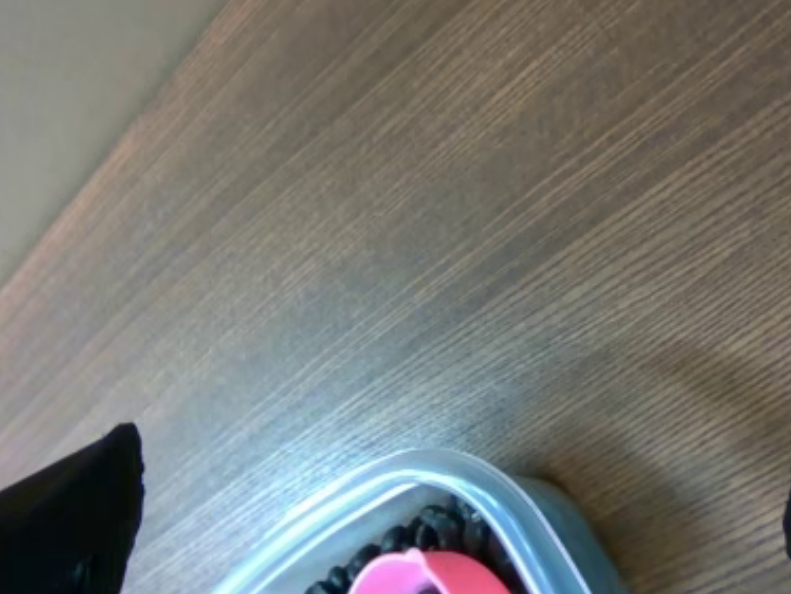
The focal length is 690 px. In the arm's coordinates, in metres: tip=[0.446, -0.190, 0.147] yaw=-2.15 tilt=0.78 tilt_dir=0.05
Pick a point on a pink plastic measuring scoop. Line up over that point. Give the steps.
Pink plastic measuring scoop: at (394, 576)
Going straight down, the gripper lands at: (712, 398)
Gap right in the picture ≈ -0.091 m
Gap up in the picture ≈ -0.057 m
Picture right, in the arm's axes = (cos(yaw), sin(yaw)) = (cos(-2.15), sin(-2.15)) = (-0.547, -0.837)
Picture up, in the arm's axes = (-sin(yaw), cos(yaw)) = (0.837, -0.547)
Move = gap right × picture right + gap up × picture up = -0.091 × (-0.547, -0.837) + (-0.057) × (0.837, -0.547) = (0.002, 0.107) m
Goal = tip + move = (0.446, -0.190) + (0.002, 0.107) = (0.448, -0.083) m
Distance to move = √(0.002² + 0.107²) = 0.107 m
Lined up already (within 0.02 m)? 0.107 ≥ 0.02, so no
